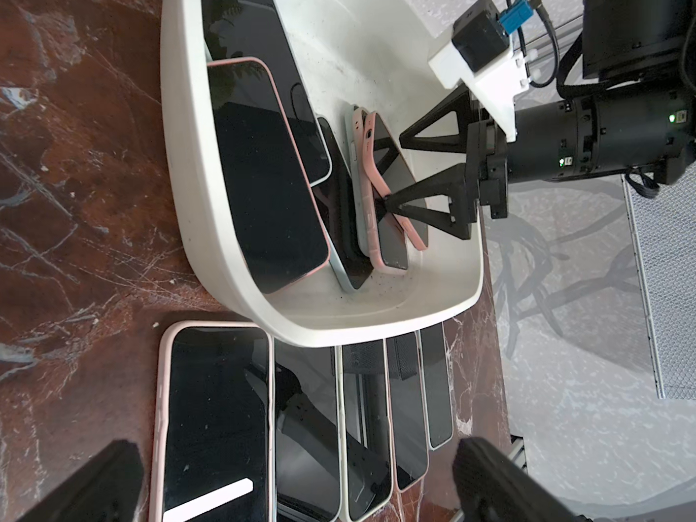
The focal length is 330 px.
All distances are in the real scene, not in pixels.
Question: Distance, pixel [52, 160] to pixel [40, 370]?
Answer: roughly 3.7 in

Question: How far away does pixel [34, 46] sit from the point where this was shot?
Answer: roughly 5.7 in

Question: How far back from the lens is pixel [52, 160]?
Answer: roughly 5.7 in

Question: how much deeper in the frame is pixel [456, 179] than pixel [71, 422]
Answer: roughly 5.7 in

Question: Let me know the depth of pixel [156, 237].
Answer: roughly 7.1 in

